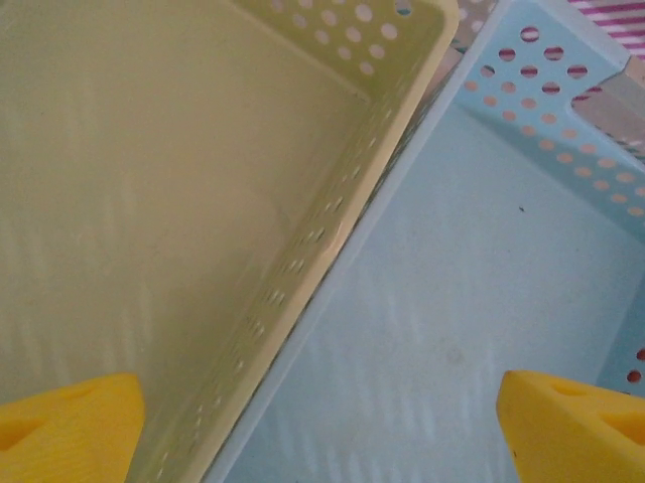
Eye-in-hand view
Can you tell me the distance from the gripper's fingers to the blue basket at pixel <454, 302>?
a) 70 mm
b) 163 mm
c) 107 mm
Answer: b
